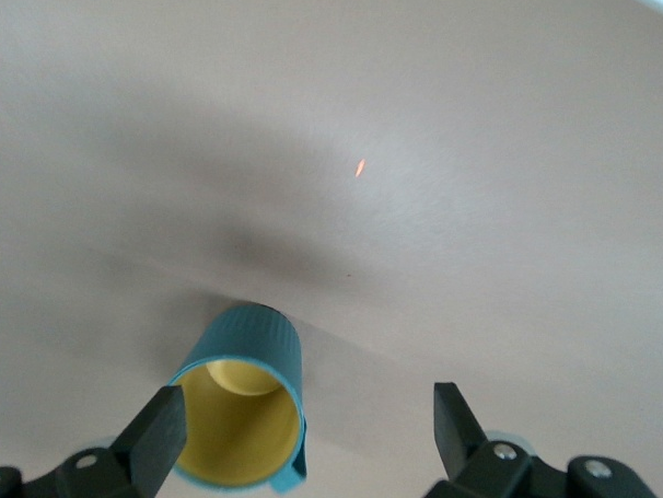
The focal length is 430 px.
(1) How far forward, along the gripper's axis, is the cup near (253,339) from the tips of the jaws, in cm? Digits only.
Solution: 8.8
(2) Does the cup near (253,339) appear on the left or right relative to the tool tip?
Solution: left
